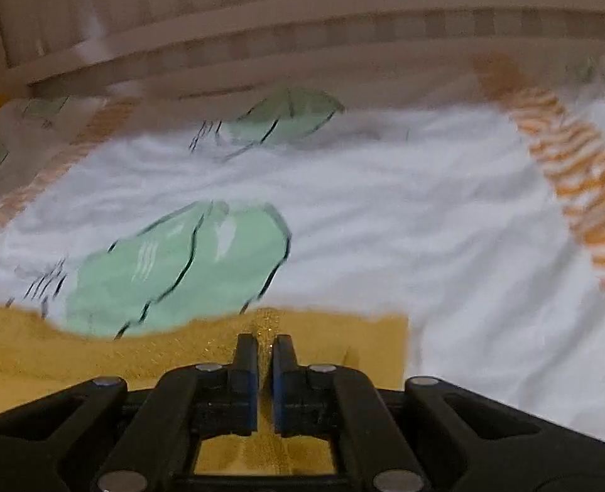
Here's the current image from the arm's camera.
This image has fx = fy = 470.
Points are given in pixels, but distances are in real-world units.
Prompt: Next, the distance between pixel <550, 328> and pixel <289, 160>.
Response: roughly 39.9 cm

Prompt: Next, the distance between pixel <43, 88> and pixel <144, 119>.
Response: roughly 51.5 cm

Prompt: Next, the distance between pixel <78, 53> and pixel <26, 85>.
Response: roughly 22.1 cm

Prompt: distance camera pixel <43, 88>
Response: roughly 116.0 cm

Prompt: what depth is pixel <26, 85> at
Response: roughly 115.1 cm

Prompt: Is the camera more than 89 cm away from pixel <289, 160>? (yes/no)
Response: no

